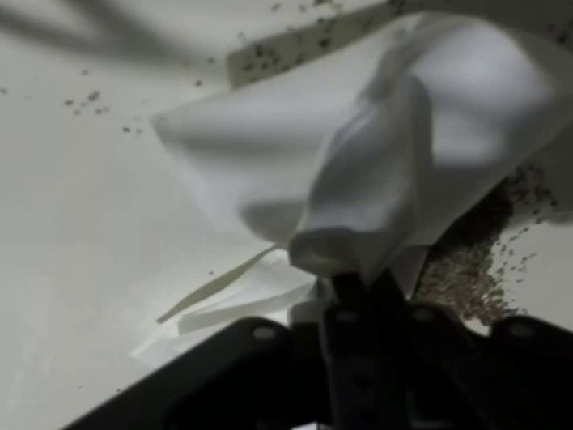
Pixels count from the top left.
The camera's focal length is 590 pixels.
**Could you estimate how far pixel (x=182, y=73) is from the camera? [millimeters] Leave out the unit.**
127

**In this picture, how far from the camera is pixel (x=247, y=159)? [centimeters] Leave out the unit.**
14.1

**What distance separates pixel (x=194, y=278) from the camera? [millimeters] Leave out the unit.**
178

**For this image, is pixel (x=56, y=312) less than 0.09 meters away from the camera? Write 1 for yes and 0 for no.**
0

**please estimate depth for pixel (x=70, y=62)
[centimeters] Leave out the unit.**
12.0

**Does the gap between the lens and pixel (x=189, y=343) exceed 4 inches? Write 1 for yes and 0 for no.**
1

